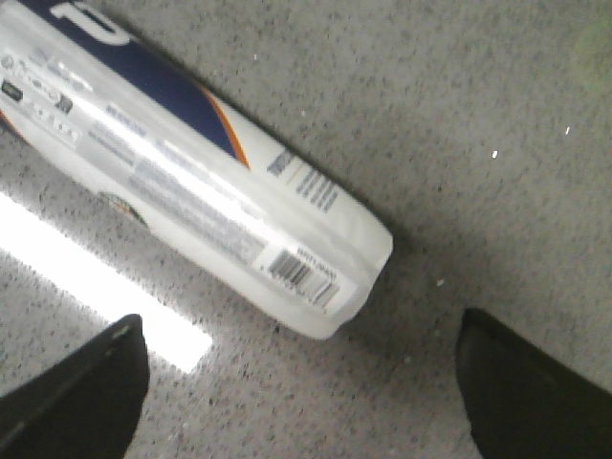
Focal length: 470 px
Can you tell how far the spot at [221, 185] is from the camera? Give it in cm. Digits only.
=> 20.4
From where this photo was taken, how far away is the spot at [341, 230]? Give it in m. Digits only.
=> 0.216
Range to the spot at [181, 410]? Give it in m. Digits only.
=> 0.264
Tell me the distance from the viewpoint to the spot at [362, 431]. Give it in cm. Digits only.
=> 27.6
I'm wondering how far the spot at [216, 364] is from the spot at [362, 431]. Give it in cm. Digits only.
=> 9.4
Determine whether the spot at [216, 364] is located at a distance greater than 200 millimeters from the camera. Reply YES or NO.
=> YES
